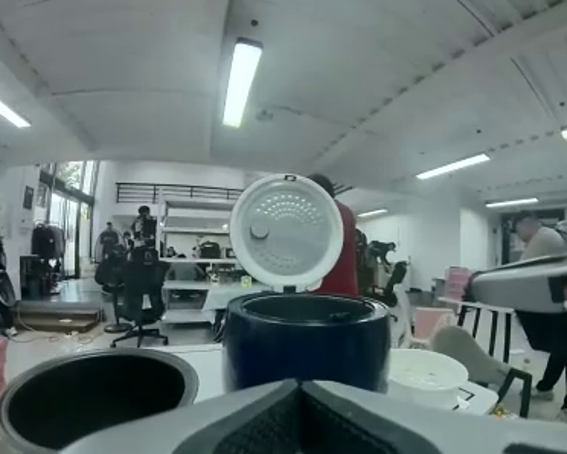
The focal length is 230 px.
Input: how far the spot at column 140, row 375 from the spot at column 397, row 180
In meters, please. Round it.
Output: 5.3 m
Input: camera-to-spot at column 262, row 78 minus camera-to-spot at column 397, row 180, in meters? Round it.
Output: -2.4 m
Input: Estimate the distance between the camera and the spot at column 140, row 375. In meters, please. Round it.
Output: 0.3 m
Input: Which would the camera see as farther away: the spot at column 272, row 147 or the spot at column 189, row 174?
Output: the spot at column 189, row 174
